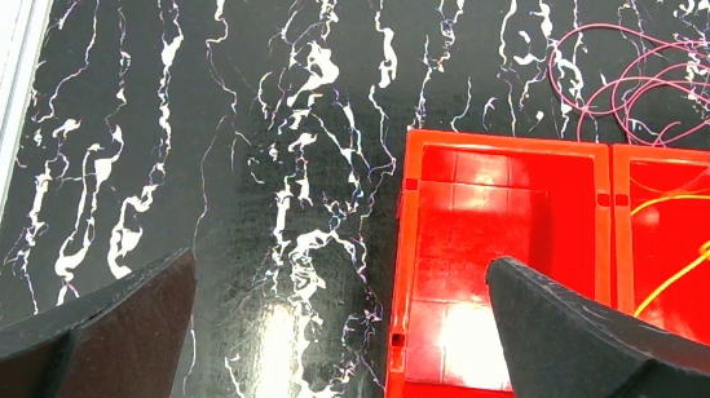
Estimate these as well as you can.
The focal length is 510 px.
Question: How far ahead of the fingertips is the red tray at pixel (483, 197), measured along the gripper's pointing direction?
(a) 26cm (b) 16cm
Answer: (b) 16cm

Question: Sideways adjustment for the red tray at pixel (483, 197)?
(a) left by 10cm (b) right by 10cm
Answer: (b) right by 10cm

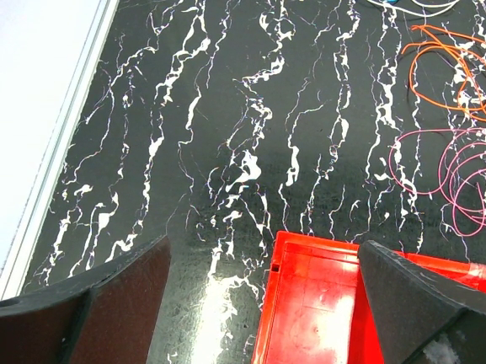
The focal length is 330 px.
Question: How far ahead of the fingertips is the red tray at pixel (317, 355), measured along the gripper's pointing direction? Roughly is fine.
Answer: 2cm

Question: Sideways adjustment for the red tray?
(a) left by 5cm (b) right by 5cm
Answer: (b) right by 5cm

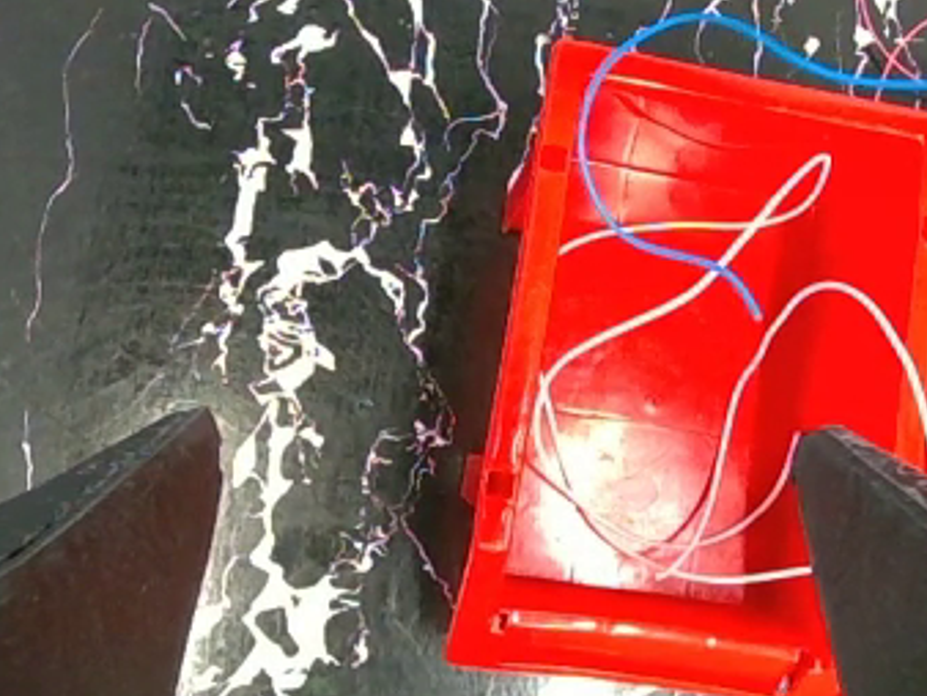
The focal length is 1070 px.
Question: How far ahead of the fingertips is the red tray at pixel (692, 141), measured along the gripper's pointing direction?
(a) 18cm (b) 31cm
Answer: (a) 18cm

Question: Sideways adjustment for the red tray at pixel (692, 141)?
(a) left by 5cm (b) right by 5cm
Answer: (b) right by 5cm

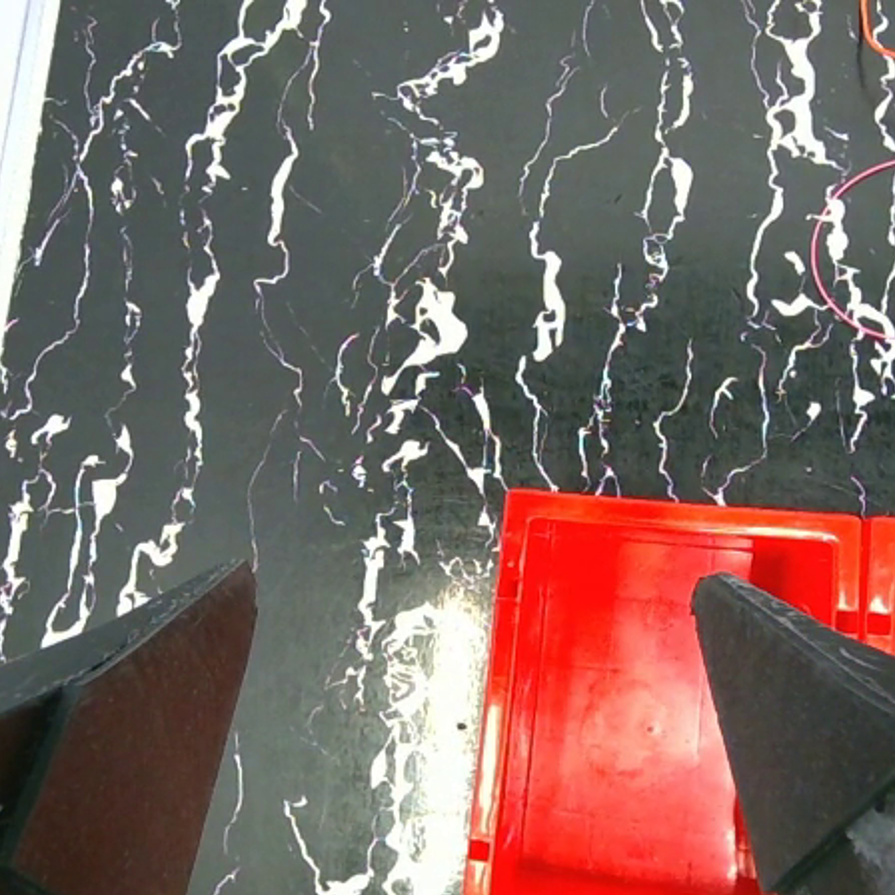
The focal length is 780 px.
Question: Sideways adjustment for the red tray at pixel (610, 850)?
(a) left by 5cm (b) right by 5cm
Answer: (b) right by 5cm

